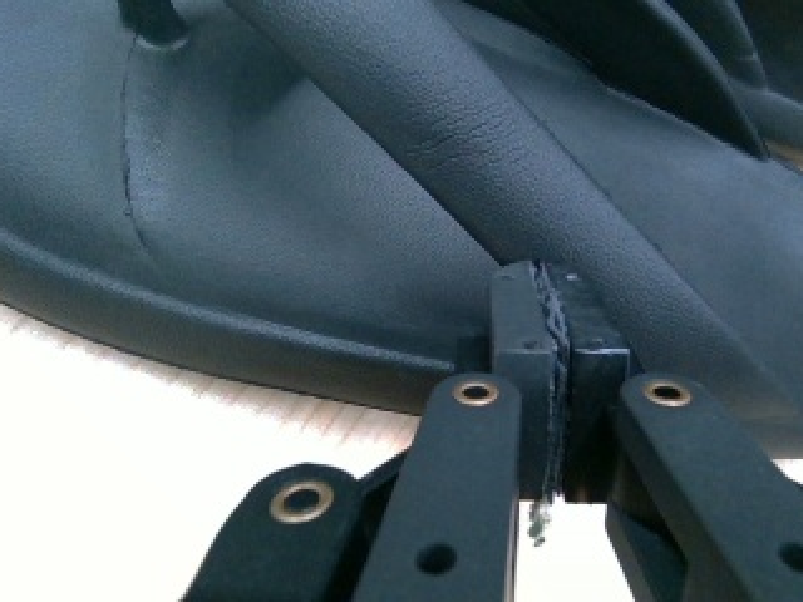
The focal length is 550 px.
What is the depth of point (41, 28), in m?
0.113
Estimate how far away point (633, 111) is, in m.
0.191
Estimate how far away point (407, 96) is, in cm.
8.8
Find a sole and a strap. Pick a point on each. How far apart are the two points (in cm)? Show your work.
Sole: at (202, 237), depth ≈ 10.3 cm
Strap: at (452, 139), depth ≈ 9.0 cm
Offset in the image plane ≈ 5.0 cm
Depth offset = 10.3 - 9.0 = 1.3 cm
Total distance = √(offset in the image plane² + depth offset²) = √(5.0² + 1.3²) = 5.2 cm
